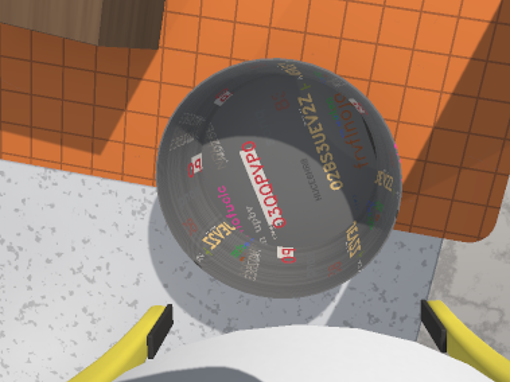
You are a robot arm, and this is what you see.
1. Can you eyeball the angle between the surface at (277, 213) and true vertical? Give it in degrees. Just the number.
90
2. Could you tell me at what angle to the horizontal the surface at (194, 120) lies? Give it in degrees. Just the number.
77
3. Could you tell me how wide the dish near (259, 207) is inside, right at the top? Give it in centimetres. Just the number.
14
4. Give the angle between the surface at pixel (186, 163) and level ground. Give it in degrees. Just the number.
77
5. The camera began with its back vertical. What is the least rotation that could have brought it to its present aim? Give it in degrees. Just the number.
70
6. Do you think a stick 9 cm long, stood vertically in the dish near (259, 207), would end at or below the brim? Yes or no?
No.
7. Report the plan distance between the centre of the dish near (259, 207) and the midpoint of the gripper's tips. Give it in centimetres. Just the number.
3
